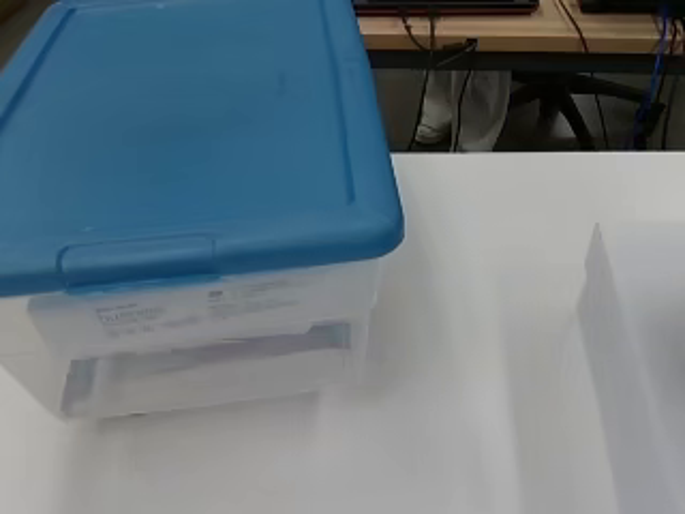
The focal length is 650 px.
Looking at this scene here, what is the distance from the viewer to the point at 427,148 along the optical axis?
5.955ft

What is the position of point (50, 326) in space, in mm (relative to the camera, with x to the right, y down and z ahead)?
(-179, 42, 397)

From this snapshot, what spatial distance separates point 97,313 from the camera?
395mm

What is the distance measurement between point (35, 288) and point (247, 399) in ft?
0.640

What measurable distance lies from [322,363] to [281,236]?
162 mm

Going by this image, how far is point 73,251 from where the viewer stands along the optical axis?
13.98 inches

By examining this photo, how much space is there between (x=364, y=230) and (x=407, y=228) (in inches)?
11.77

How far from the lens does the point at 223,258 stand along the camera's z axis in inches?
14.17

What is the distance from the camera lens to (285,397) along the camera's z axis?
52.5cm

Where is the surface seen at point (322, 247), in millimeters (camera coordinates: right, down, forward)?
(-13, -5, 365)

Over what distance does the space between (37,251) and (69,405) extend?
0.517 feet

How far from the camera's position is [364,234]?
1.207 ft

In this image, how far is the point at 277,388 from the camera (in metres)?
0.500

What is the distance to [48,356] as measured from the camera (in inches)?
16.59

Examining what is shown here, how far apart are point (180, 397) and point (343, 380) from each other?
0.403 ft

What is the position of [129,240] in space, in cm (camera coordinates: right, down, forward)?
(-11.9, -0.9, 36.0)

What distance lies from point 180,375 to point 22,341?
0.114 m

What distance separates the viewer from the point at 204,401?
495mm
